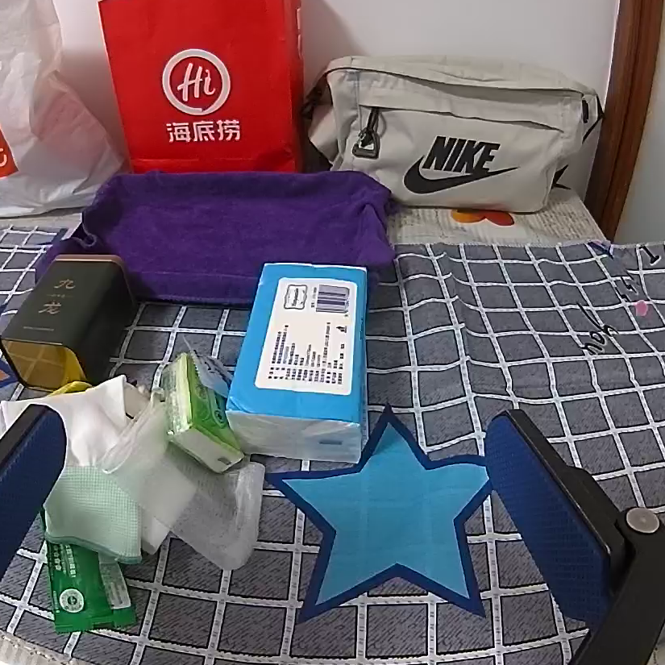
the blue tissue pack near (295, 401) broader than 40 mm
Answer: Yep.
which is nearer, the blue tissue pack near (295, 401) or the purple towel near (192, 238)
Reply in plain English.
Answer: Of the blue tissue pack near (295, 401) and the purple towel near (192, 238), the one in front from the camera's view is the blue tissue pack.
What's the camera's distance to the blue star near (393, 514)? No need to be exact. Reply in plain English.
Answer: The depth of the blue star near (393, 514) is 29 cm.
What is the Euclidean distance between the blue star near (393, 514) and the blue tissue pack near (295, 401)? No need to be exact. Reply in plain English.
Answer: Measured point to point, the blue star near (393, 514) and the blue tissue pack near (295, 401) are 10 cm apart.
